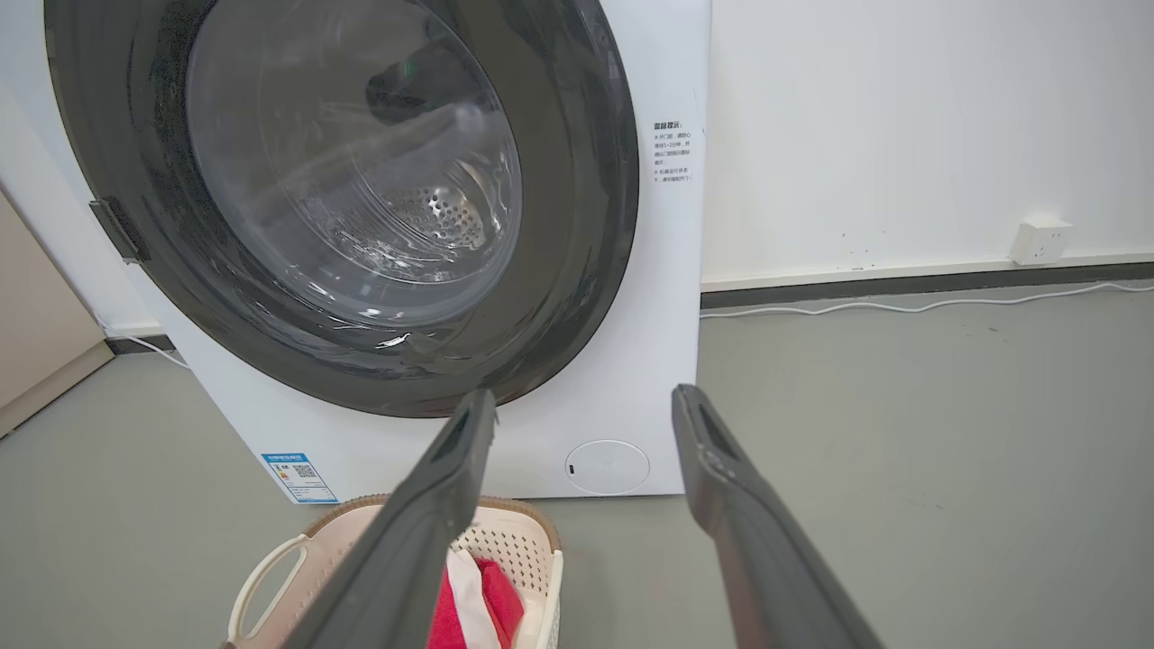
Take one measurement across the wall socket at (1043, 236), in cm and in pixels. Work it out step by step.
True size ≈ 9.5 cm
Opposite edges: (1033, 264), (1051, 214)
Size in pixels = √((1051 - 1033)² + (264 - 214)²) = 53 px
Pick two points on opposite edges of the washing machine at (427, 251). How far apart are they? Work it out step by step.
True size ≈ 53.1 cm
Opposite edges: (119, 251), (699, 251)
Size in pixels = 699 - 119 = 580 px
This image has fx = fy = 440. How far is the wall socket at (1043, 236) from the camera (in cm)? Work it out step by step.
Depth = focal length × true size / size in pixels = 440 × 9.5 / 53 = 78.9 cm
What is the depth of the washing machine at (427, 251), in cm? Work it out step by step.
Depth = focal length × true size / size in pixels = 440 × 53.1 / 580 = 40.3 cm
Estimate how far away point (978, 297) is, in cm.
82.7
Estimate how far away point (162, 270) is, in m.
0.40
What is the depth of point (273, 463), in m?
0.59
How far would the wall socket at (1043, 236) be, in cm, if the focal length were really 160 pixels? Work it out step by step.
Depth = focal length × true size / size in pixels = 160 × 9.5 / 53 = 28.7 cm
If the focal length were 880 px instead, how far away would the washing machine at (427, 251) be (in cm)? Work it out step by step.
Depth = focal length × true size / size in pixels = 880 × 53.1 / 580 = 80.6 cm
